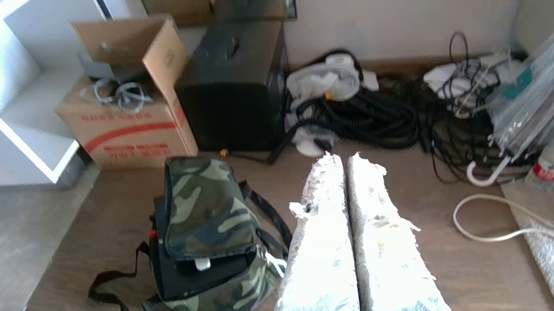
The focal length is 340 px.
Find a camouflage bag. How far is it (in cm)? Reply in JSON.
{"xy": [207, 231], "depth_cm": 68.6}
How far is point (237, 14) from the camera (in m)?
1.151
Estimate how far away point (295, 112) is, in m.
1.087
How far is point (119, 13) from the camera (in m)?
1.122
